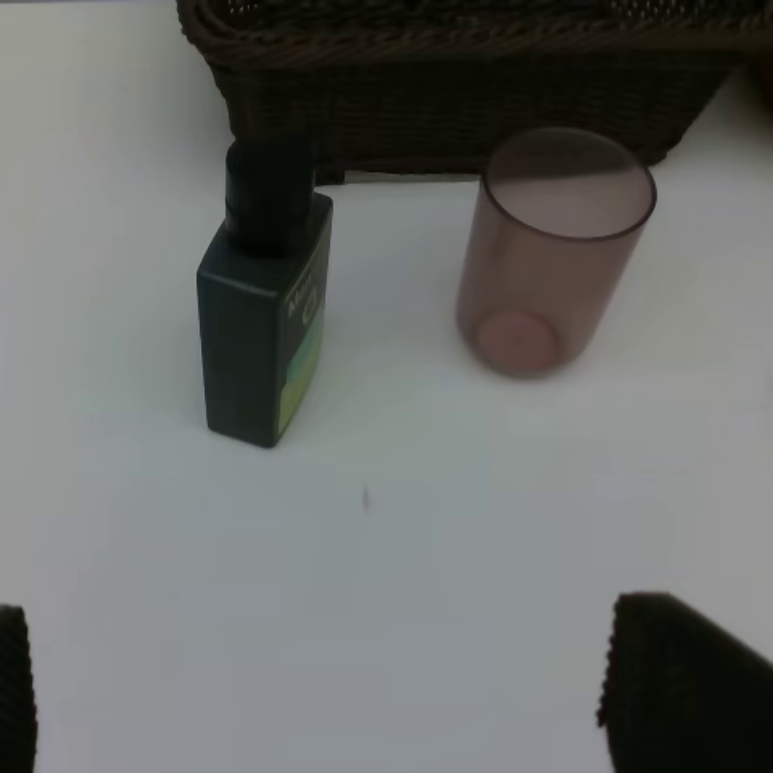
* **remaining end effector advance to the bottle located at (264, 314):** 0.23 m
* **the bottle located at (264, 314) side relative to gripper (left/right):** left
